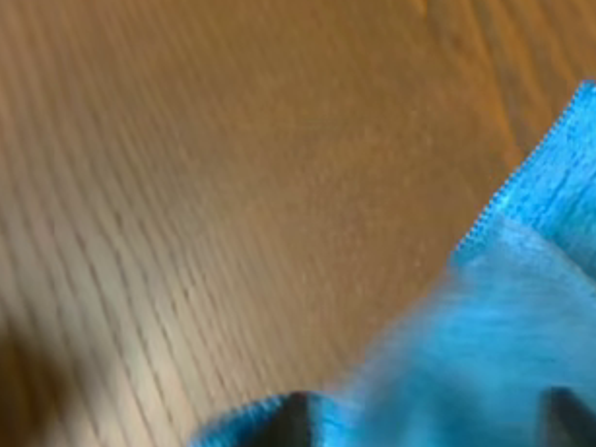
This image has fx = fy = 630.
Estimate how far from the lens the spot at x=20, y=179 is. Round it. The spot at x=20, y=179 lies at roughly 9 inches from the camera.
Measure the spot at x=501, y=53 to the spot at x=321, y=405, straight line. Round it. Going straight from the spot at x=501, y=53 to the spot at x=321, y=405 covers 5 inches.
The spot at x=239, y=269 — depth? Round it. The range from the camera to the spot at x=239, y=269 is 9 inches.
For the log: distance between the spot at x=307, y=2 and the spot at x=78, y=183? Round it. The 3D distance between the spot at x=307, y=2 and the spot at x=78, y=183 comes to 4 inches.
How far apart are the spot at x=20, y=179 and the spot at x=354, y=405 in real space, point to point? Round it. As the crow flies, the spot at x=20, y=179 to the spot at x=354, y=405 is 5 inches.
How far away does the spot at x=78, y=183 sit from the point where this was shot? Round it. In camera coordinates, the spot at x=78, y=183 has a depth of 9 inches.
